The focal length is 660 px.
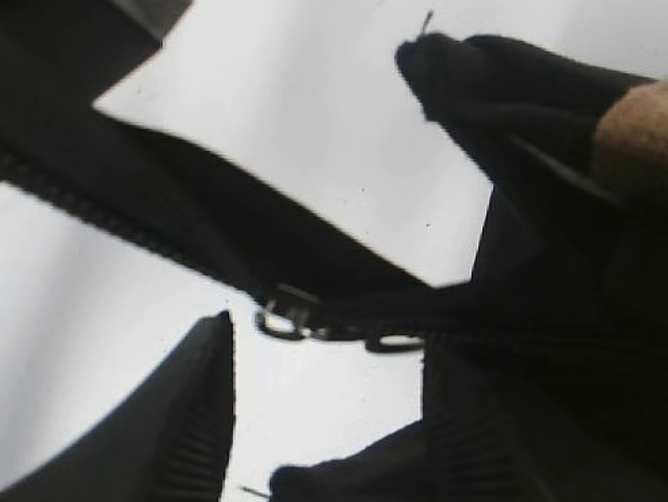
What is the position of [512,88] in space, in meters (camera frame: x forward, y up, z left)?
(0.112, 0.027, -0.030)

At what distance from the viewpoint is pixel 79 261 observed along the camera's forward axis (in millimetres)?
389

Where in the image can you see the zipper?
(297, 314)

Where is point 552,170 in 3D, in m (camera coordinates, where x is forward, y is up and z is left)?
(0.106, 0.013, -0.035)

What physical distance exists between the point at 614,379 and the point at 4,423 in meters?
0.41

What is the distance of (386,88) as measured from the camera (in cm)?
30.4

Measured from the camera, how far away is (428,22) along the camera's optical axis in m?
0.29

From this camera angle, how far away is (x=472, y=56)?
0.11 metres

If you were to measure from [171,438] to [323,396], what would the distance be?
244 mm

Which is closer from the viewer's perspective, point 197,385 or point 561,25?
point 197,385

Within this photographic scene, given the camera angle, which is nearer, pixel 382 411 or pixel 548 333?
pixel 548 333

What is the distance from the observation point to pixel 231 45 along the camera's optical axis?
34.3cm

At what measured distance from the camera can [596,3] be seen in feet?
0.86

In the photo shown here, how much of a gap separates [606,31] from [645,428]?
20.2 centimetres

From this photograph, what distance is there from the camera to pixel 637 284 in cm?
9.9

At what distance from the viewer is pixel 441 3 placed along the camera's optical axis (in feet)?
0.96

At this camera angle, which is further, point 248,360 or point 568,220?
point 248,360
